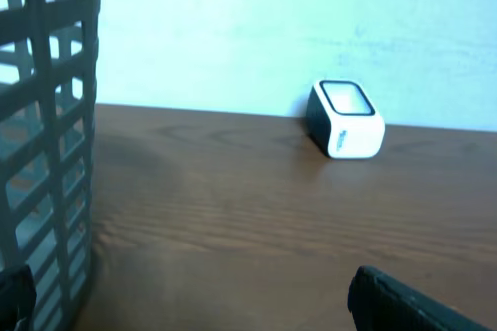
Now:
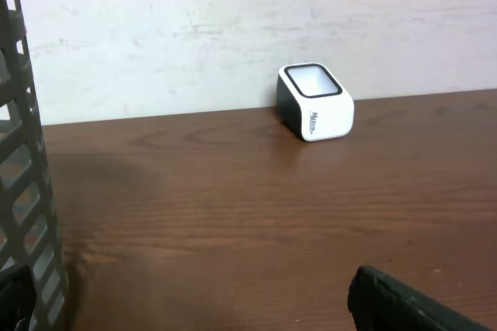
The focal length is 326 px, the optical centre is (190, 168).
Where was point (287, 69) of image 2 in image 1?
[322, 83]
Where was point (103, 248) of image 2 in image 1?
[121, 232]
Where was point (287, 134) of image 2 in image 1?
[312, 147]
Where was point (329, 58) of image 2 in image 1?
[366, 78]
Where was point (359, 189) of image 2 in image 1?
[380, 214]
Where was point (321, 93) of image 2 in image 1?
[353, 112]
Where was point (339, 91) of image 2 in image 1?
[372, 112]
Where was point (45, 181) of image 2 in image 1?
[91, 159]
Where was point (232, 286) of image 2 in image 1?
[245, 290]
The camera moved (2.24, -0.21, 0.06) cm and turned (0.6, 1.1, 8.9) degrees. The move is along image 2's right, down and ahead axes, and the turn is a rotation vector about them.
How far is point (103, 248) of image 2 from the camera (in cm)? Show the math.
In image 1: (121, 232)
Lens distortion: small
With the camera's turn undone = (121, 232) rotated by (-0.6, -1.1, -8.9) degrees = (125, 246)
Disparity in x = 125 - 103 = 22 px
Pixels from centre = 125 - 190 = -65 px
Depth = (focal length * move right - pixels from centre * move ahead) / disparity = (326 * 2.24 - (-65) * 0.06) / 22 = (730.24 - (-3.9)) / 22 = 734.14 / 22 = 33.4 cm
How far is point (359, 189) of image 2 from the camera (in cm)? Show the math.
In image 1: (380, 214)
Lens distortion: small
With the camera's turn undone = (380, 214) rotated by (-0.6, -1.1, -8.9) degrees = (377, 188)
Disparity in x = 377 - 359 = 18 px
Pixels from centre = 377 - 190 = 187 px
Depth = (focal length * move right - pixels from centre * move ahead) / disparity = (326 * 2.24 - 187 * 0.06) / 18 = (730.24 - 11.22) / 18 = 719.02 / 18 = 39.9 cm
